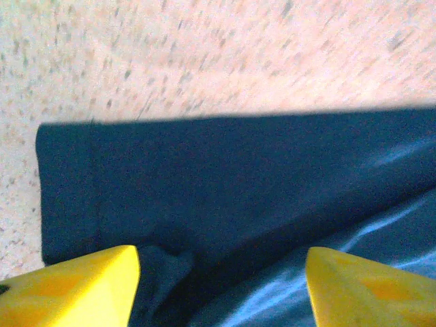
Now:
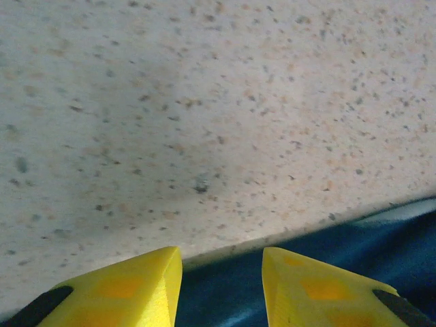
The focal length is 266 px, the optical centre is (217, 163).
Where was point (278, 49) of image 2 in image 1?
out of view
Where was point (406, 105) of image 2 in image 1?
out of view
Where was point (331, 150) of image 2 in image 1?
out of view
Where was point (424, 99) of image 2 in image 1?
out of view
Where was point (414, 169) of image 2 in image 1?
out of view
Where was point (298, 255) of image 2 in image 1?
on the gripper
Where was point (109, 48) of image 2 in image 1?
out of view
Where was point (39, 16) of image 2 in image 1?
out of view
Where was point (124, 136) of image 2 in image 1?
out of view
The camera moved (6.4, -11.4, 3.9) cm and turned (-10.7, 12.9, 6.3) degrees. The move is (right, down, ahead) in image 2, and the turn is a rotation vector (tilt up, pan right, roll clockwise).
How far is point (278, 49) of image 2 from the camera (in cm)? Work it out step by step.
In image 1: out of view, so can't triangulate
Depth ≈ 10.6 cm
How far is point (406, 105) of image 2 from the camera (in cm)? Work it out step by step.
In image 1: out of view, so can't triangulate
Depth ≈ 13.1 cm
